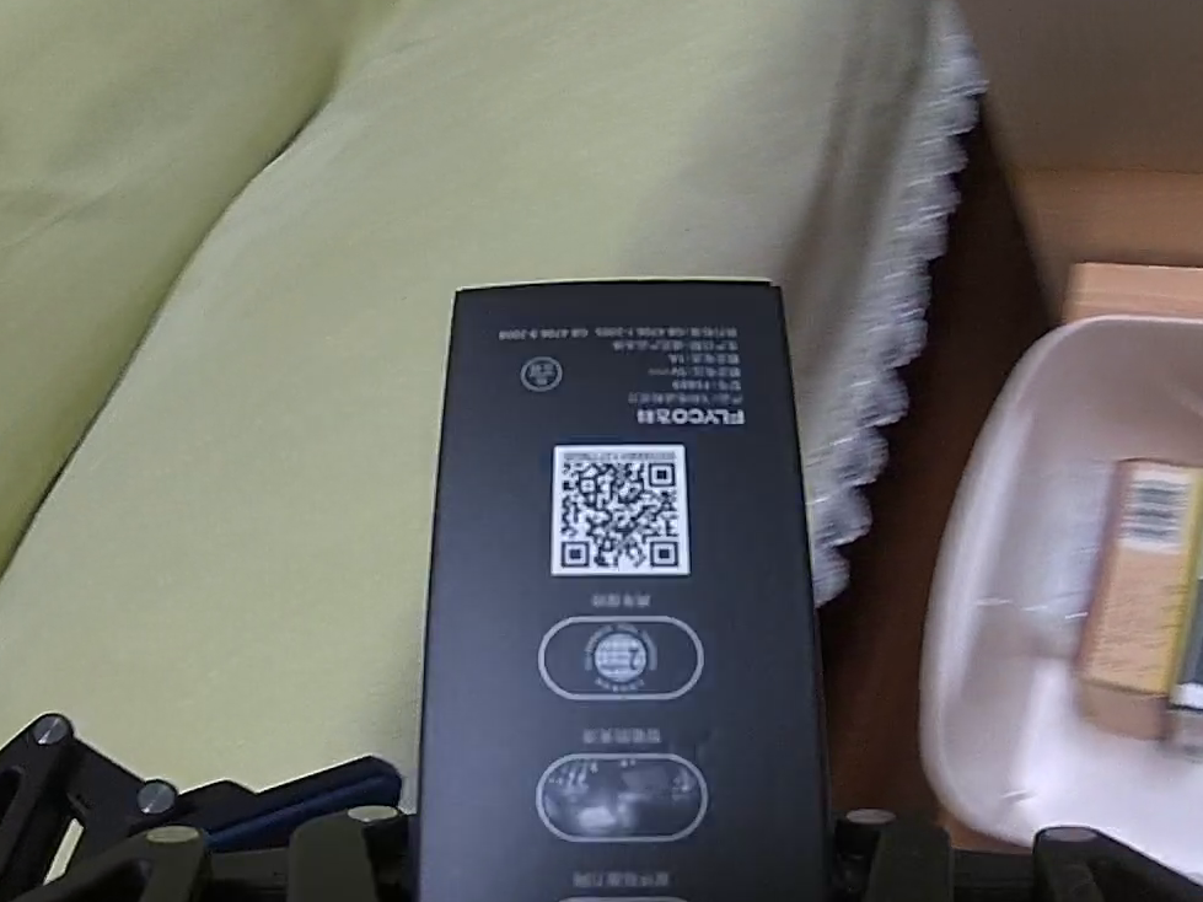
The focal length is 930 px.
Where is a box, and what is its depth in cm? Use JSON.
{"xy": [621, 627], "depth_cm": 9.9}
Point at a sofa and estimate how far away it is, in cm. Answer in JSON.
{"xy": [86, 258], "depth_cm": 73.4}
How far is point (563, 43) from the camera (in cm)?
61.0
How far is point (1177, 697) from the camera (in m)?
0.325
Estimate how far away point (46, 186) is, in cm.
68.8
